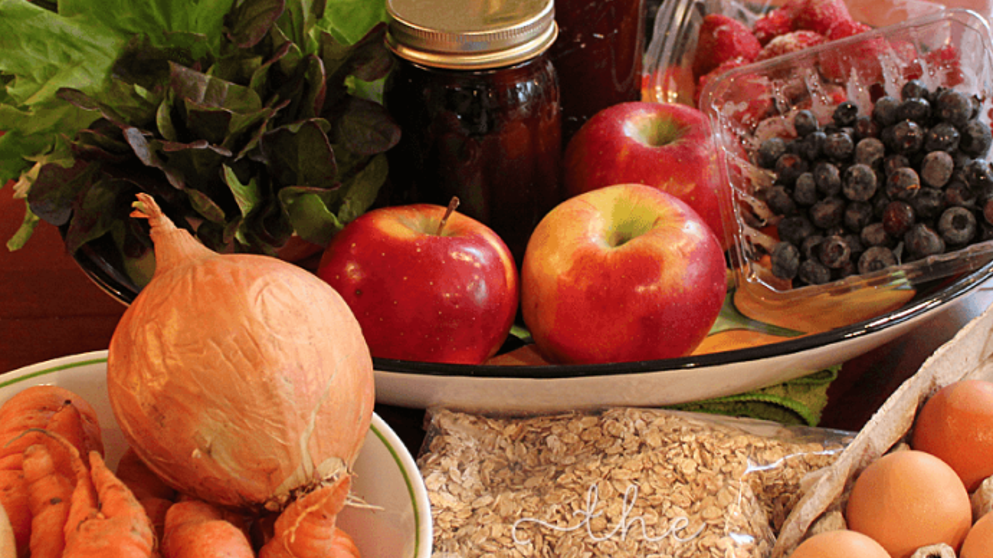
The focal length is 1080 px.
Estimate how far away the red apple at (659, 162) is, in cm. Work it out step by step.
Edges: (564, 174), (717, 174)
Real span ~ 12.6 cm
Span in pixels = 717 - 564 = 153 px
Distance = focal length * real span / span in pixels = 1080 * 12.6 / 153 = 88.9 cm
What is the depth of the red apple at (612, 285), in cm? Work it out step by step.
Edges: (520, 273), (726, 273)
Real span ~ 14.8 cm
Span in pixels = 726 - 520 = 206 px
Distance = focal length * real span / span in pixels = 1080 * 14.8 / 206 = 77.6 cm
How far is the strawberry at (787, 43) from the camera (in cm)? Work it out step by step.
Edges: (756, 58), (825, 37)
Real span ~ 6.5 cm
Span in pixels = sqrt((825 - 756)**2 + (58 - 37)**2) = 72 px
Distance = focal length * real span / span in pixels = 1080 * 6.5 / 72 = 97.5 cm
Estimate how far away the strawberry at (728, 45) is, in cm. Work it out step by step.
Edges: (696, 47), (761, 47)
Real span ~ 6.2 cm
Span in pixels = 761 - 696 = 65 px
Distance = focal length * real span / span in pixels = 1080 * 6.2 / 65 = 103.0 cm
